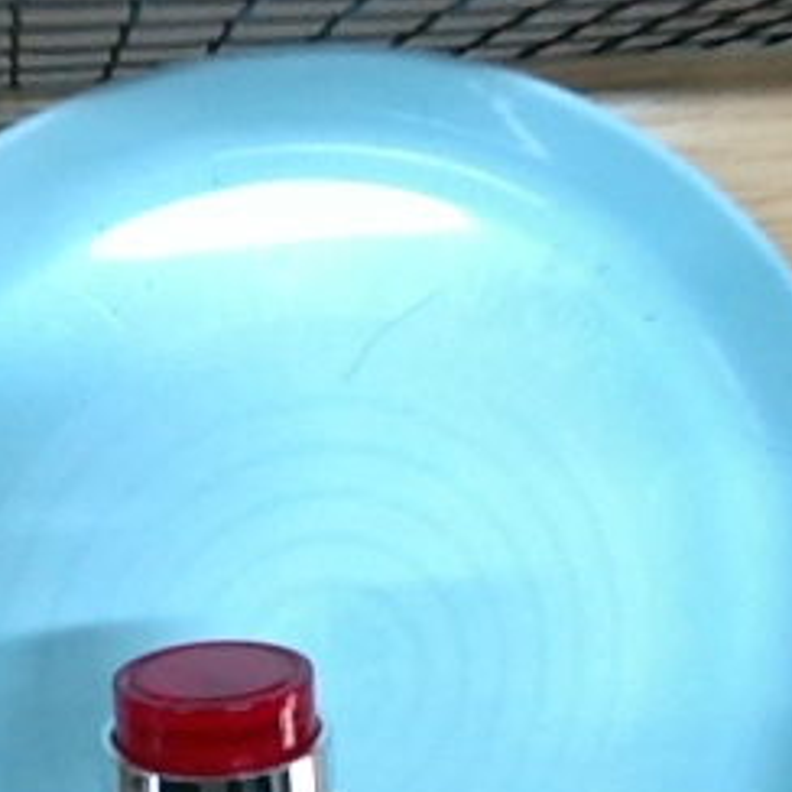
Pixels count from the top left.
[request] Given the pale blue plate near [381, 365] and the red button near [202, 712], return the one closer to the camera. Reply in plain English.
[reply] It's the red button.
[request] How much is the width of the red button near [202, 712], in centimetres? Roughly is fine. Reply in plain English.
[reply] That'd be about 2 centimetres.
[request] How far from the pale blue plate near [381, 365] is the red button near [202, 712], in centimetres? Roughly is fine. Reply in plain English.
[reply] About 8 centimetres apart.
